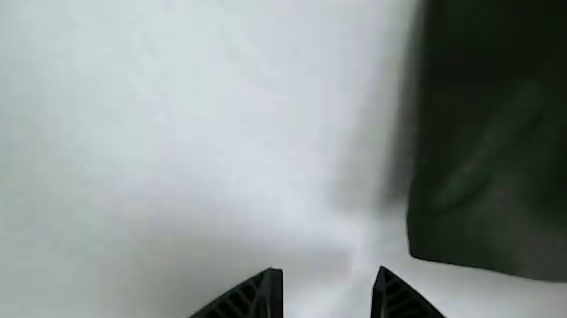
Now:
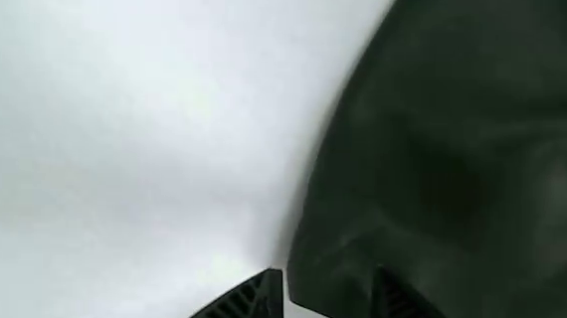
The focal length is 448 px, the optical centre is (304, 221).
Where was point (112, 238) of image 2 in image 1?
[206, 230]
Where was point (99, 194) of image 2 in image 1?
[173, 182]
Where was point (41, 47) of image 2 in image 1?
[32, 16]
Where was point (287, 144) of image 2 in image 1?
[391, 31]
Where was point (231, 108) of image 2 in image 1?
[298, 7]
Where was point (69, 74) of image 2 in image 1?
[78, 39]
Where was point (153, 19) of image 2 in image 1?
out of view
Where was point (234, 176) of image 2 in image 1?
[329, 103]
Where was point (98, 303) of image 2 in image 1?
hidden
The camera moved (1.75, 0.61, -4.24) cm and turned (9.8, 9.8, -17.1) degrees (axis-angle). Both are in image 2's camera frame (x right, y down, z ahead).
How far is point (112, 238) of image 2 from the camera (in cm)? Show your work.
In image 1: (206, 230)
Lens distortion: small
Without the rotation = (206, 230) rotated by (-9.8, -9.8, 17.1) degrees = (111, 266)
Parallax in y = 266 - 238 = 28 px
Pixels from centre = 266 - 221 = 45 px
Depth = (focal length * move down - pixels from centre * move ahead) / parallax = (448 * 0.61 - 45 * (-4.24)) / 28 = (273.28 - (-190.8)) / 28 = 464.08 / 28 = 16.6 cm
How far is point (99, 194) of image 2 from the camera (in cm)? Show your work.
In image 1: (173, 182)
Lens distortion: small
Without the rotation = (173, 182) rotated by (-9.8, -9.8, 17.1) degrees = (94, 207)
Parallax in y = 207 - 194 = 13 px
Pixels from centre = 207 - 221 = -14 px
Depth = (focal length * move down - pixels from centre * move ahead) / parallax = (448 * 0.61 - (-14) * (-4.24)) / 13 = (273.28 - 59.36) / 13 = 213.92 / 13 = 16.5 cm
